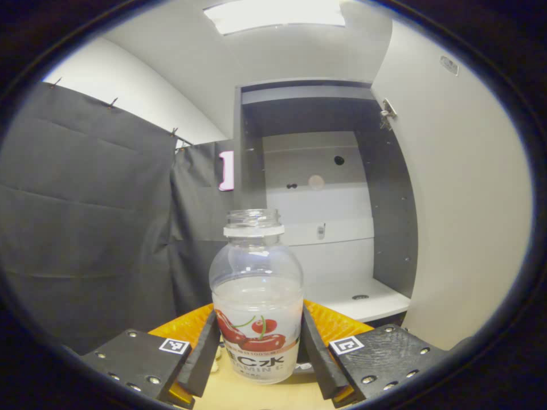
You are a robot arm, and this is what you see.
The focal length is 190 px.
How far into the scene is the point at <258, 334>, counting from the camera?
3.0 inches

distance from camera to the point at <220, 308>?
3.2 inches

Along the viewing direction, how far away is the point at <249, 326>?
3.0 inches

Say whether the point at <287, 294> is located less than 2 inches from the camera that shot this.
No

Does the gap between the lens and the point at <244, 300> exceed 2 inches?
Yes

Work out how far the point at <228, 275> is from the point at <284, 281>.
1.1 inches

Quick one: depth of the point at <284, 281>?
3.3 inches

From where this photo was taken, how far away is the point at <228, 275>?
3.2 inches

